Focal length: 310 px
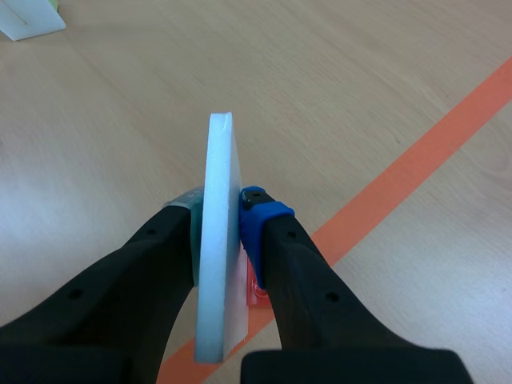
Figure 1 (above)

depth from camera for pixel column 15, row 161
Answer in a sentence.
From where the picture was taken, pixel column 15, row 161 is about 22.9cm away.
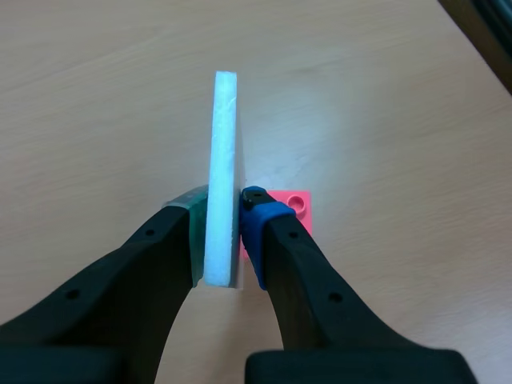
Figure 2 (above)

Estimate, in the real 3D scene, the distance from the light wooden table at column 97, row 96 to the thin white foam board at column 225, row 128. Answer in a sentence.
Between the light wooden table at column 97, row 96 and the thin white foam board at column 225, row 128, the distance is 19.5cm.
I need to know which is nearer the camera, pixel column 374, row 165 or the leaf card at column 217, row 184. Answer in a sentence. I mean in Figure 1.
Checking pixel column 374, row 165 against the leaf card at column 217, row 184, the one with less depth is the leaf card at column 217, row 184.
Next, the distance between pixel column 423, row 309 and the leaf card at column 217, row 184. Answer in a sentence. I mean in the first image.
The straight-line distance between pixel column 423, row 309 and the leaf card at column 217, row 184 is 12.9cm.
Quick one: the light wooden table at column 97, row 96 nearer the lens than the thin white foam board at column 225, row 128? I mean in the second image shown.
no
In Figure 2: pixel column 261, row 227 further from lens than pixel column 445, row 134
no
